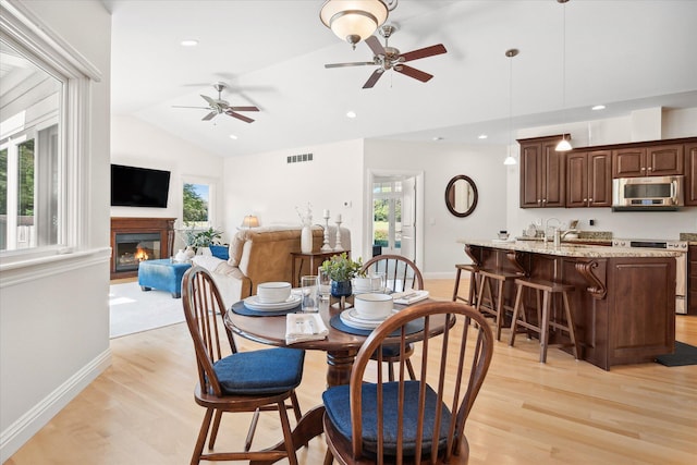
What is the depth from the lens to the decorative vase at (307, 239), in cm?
471.1
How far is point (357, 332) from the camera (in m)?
1.380
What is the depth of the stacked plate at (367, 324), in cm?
141.3
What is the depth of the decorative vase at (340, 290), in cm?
177.5
